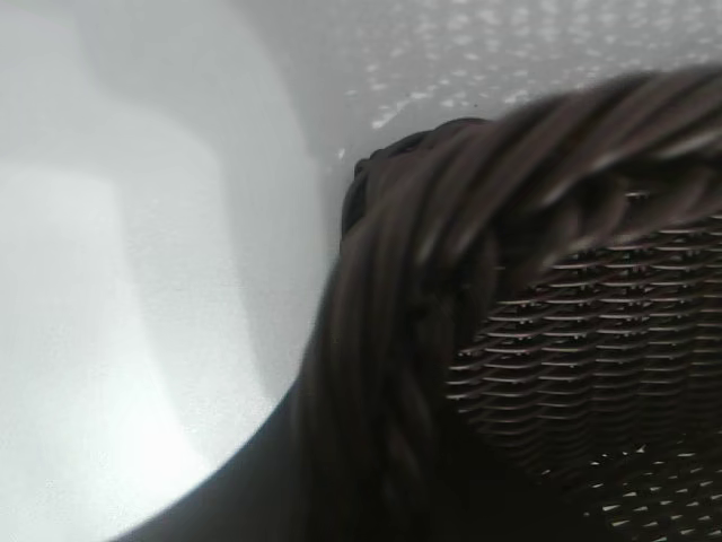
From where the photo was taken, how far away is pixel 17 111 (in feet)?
0.49

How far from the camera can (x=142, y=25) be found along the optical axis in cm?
15.3

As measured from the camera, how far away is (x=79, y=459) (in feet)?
0.60

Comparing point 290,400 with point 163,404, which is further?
point 163,404

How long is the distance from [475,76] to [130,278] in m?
0.12

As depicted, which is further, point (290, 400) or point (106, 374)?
point (106, 374)

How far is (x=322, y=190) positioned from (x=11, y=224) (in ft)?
0.28

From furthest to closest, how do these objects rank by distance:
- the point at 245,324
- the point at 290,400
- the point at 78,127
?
the point at 245,324 → the point at 78,127 → the point at 290,400

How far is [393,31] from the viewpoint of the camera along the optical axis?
0.17 meters

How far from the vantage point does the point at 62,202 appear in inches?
6.31

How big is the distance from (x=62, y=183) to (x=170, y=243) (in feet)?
0.10

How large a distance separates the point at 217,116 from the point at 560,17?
11.1 centimetres

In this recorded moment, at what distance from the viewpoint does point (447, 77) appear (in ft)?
0.59

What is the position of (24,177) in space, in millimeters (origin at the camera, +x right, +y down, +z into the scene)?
(-91, -21, 156)

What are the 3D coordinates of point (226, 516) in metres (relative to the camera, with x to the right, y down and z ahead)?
(-0.016, 0.029, 0.065)

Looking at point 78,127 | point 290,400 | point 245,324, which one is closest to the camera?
point 290,400

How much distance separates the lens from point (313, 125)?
0.17 m

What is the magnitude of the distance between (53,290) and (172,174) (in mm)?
47

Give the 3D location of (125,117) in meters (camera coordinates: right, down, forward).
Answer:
(-0.065, -0.037, 0.158)

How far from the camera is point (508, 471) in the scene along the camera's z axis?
0.08 meters

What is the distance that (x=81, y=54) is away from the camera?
0.15m

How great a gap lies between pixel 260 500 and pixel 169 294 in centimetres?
11.9
